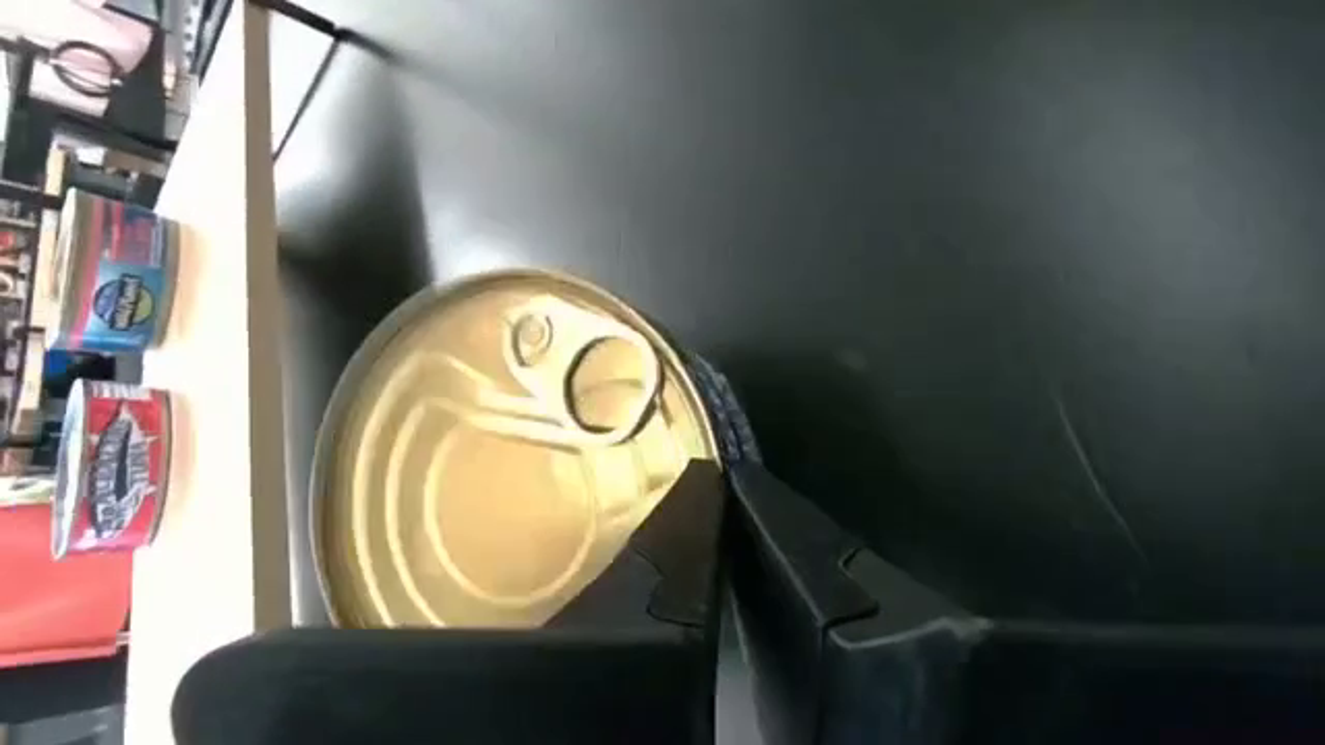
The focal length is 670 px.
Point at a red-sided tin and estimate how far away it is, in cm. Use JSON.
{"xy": [112, 468], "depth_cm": 30.7}
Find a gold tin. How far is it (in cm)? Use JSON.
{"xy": [518, 427], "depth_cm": 12.3}
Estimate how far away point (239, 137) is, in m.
0.29
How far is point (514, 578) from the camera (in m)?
0.12
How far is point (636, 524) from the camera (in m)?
0.11
